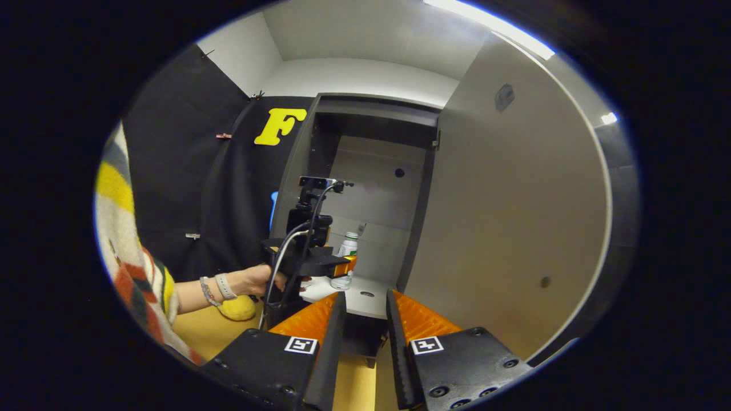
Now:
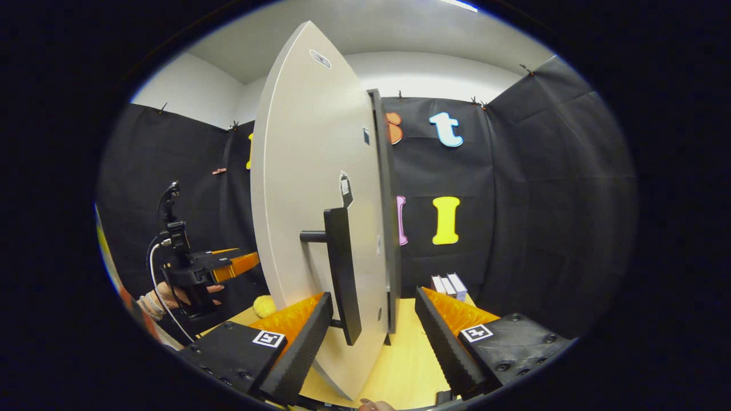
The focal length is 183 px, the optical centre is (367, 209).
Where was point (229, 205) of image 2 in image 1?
[219, 177]
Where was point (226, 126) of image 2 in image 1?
[250, 93]
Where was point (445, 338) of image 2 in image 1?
on the gripper
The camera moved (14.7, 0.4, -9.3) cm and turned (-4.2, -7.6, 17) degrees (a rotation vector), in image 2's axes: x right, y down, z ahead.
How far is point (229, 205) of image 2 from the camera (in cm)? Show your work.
Same point in image 1: (219, 177)
Lens distortion: too large to triangulate
Depth by eye ≈ 90.8 cm
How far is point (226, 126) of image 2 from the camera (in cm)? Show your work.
Same point in image 1: (250, 93)
Lens distortion: too large to triangulate
Depth by eye ≈ 99.6 cm
